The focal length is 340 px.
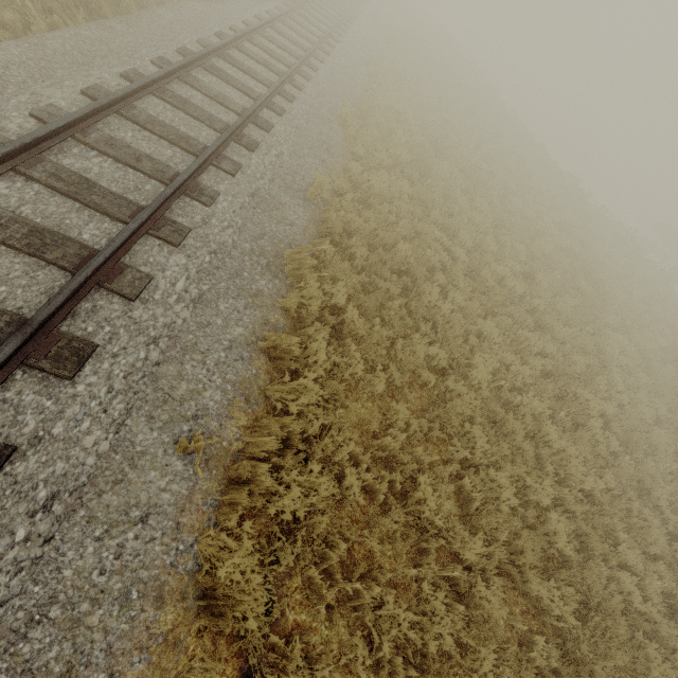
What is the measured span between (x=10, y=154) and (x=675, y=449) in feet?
49.1

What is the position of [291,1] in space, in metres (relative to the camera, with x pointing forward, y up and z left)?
(14.16, 14.10, 1.97)

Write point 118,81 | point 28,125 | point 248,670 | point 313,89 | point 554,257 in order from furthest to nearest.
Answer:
point 554,257
point 313,89
point 118,81
point 28,125
point 248,670

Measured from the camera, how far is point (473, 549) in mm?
4551

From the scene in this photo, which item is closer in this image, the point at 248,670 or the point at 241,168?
the point at 248,670

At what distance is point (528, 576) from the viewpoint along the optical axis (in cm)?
456

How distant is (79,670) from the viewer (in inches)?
93.8

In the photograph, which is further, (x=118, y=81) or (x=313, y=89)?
(x=313, y=89)

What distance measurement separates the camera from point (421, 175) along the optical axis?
11.2 meters

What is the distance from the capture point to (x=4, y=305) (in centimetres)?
325

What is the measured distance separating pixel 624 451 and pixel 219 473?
30.6ft

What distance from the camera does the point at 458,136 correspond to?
51.6 feet

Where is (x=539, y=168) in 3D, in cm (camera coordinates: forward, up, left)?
(2031, 1019, -1203)

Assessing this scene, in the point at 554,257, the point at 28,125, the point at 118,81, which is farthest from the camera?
the point at 554,257

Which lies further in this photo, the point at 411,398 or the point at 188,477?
the point at 411,398

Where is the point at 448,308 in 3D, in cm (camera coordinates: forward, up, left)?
(753, 67, -244)

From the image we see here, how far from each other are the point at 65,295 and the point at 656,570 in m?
10.2

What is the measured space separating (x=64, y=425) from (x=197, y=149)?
4904mm

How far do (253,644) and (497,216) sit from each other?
522 inches

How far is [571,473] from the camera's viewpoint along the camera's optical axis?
6.29 meters

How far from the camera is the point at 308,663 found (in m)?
3.38

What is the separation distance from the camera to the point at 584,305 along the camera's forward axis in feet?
38.7

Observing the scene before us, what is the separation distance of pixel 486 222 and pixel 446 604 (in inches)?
437
